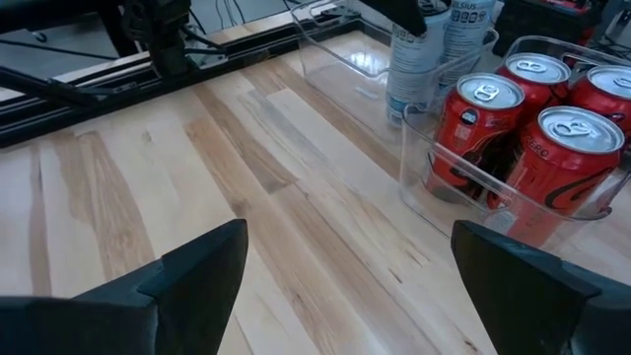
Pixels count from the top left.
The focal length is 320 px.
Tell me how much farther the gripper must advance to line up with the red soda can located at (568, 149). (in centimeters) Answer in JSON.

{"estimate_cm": 12.0}

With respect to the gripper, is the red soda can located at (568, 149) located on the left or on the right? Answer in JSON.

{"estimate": "right"}

